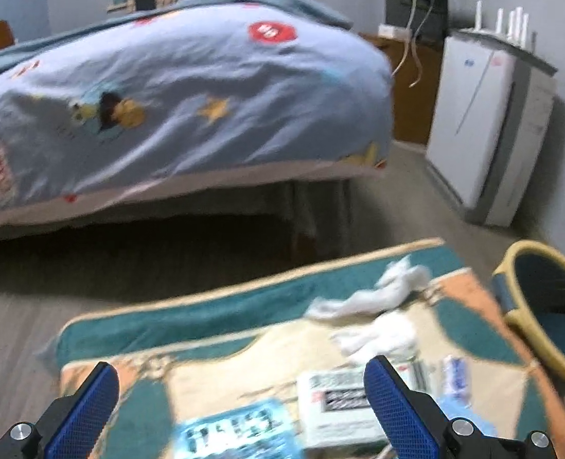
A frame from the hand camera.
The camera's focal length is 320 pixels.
Input: Depth reading at the point at (131, 56)?
[A] 94.8cm [B] 44.6cm [C] 201.8cm [D] 20.9cm
Output: [B]
Input: Could you estimate how far the point at (237, 193) is from the camera?
[A] 38.0cm [B] 17.3cm [C] 25.6cm [D] 56.2cm
Output: [D]
Input: The point at (32, 268) from the point at (131, 56), distance?
[A] 61.4cm [B] 18.4cm [C] 33.6cm [D] 112.2cm
Output: [A]
Input: What is the distance between the camera and the point at (72, 170)?
[A] 17.7cm [B] 29.4cm [C] 49.0cm
Output: [C]
Input: Please report the distance between the lens and the point at (123, 59).
[A] 9.3cm [B] 4.3cm [C] 20.4cm [D] 44.6cm
Output: [D]
